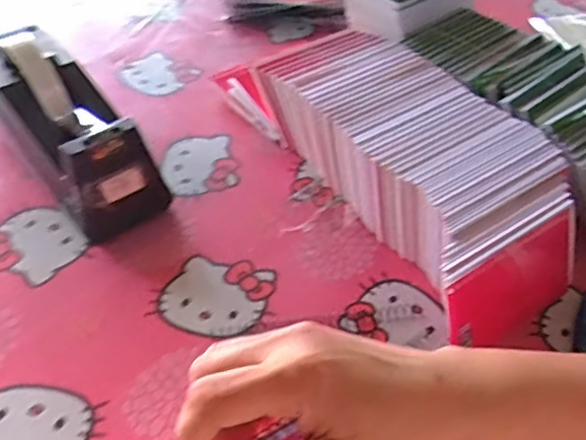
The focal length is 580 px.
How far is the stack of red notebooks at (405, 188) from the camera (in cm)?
52.8
